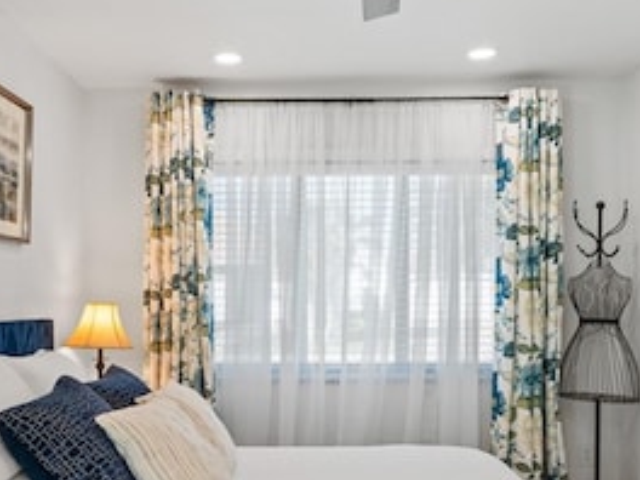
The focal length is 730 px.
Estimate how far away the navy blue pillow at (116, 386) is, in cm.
296.3
